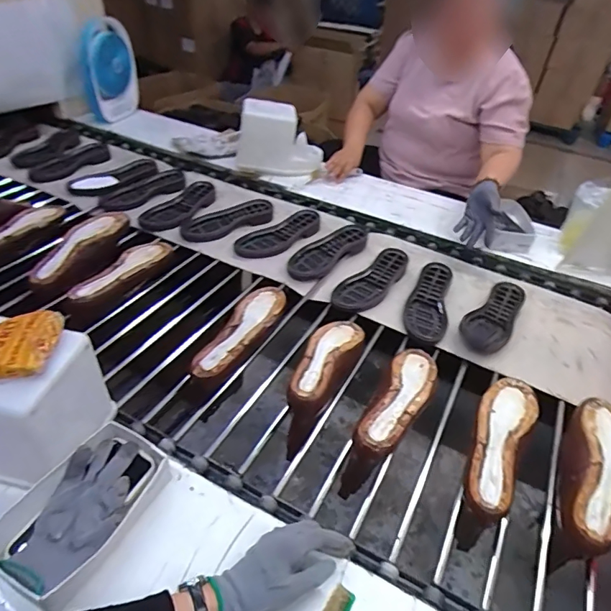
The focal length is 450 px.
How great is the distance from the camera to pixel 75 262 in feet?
3.015

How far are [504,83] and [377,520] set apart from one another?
3.871 feet

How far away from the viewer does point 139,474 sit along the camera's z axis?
0.563 metres

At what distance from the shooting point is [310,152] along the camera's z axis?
1.383 metres

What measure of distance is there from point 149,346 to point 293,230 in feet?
1.644

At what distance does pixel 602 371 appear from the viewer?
876 millimetres

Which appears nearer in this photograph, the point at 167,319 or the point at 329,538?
the point at 329,538

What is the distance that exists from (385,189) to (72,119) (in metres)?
1.144

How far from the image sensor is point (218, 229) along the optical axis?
3.729 ft

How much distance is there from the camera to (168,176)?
1321 millimetres

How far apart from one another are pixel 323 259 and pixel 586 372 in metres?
0.597

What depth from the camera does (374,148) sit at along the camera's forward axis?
5.417 feet

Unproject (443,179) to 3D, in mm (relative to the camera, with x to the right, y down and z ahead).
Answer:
(463, -422, 1493)

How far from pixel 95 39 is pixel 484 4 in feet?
4.213

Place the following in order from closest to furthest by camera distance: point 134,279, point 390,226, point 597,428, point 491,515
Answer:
point 491,515 < point 597,428 < point 134,279 < point 390,226

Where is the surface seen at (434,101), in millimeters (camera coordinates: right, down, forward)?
(392, -620, 1356)

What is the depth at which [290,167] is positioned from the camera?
1382 millimetres

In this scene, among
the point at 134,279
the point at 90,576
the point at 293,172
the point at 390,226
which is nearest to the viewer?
the point at 90,576

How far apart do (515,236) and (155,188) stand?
97.3 centimetres

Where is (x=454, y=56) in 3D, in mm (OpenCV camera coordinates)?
(478, -797, 1428)

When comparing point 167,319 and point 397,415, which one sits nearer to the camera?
point 397,415

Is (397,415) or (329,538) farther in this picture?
(397,415)

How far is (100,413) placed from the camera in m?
0.637
